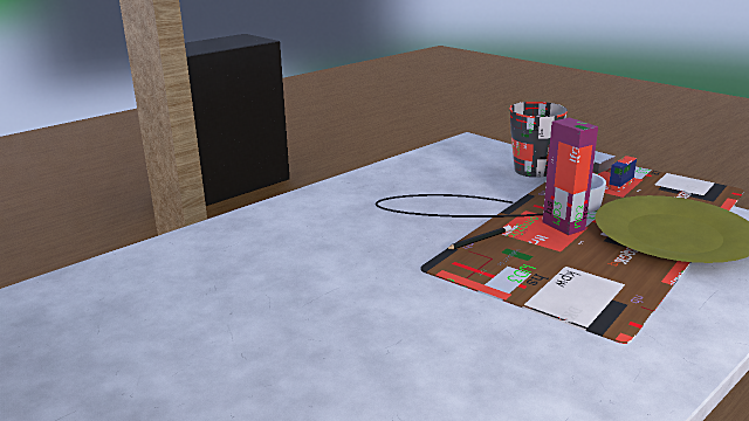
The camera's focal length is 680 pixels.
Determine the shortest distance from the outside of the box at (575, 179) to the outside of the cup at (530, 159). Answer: About 15.2 centimeters
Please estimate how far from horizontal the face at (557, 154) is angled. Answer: About 90°
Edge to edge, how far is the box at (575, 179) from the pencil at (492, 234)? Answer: About 5.9 centimeters
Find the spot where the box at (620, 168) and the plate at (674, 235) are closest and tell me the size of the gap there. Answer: About 5.2 centimeters
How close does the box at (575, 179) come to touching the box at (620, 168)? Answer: About 15.4 centimeters
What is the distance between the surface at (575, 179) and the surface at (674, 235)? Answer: About 17.0 centimeters
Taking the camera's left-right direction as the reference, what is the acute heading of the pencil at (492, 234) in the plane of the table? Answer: About 33°
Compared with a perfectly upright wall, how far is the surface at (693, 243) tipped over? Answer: About 90°
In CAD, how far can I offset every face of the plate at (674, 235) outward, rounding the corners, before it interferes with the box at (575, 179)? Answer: About 1.3 centimeters
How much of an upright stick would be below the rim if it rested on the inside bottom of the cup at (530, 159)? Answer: About 11.2 centimeters
